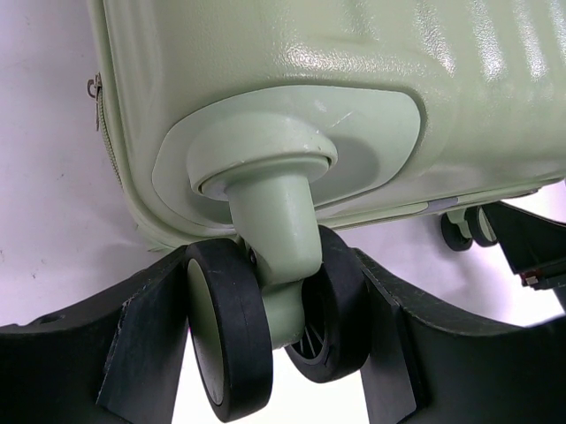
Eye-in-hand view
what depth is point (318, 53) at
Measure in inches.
3.4 in
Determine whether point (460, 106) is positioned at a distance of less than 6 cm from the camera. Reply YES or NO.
NO
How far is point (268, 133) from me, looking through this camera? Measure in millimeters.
90 mm
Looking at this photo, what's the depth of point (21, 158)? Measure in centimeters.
26.4 cm
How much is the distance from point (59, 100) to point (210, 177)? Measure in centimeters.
26.4 cm
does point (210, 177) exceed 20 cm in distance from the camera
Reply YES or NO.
NO
